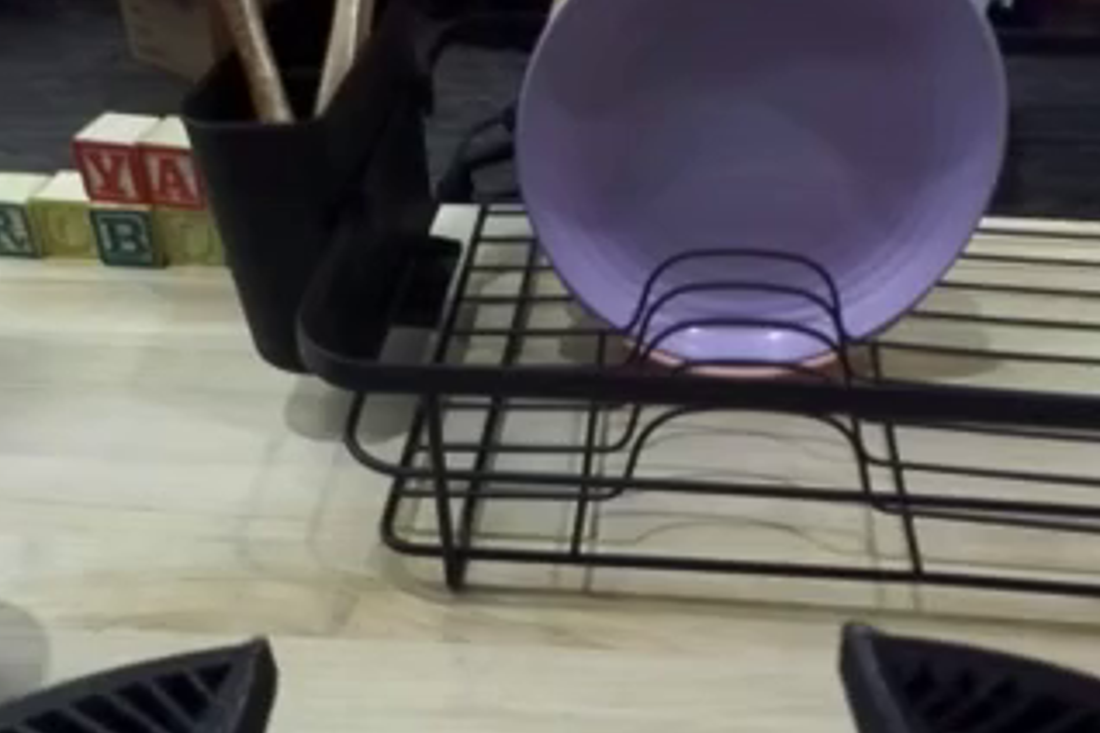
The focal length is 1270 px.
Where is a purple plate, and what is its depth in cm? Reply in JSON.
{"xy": [769, 101], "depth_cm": 47.2}
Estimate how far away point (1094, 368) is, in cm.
52.6
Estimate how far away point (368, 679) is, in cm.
39.3
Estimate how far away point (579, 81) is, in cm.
46.5
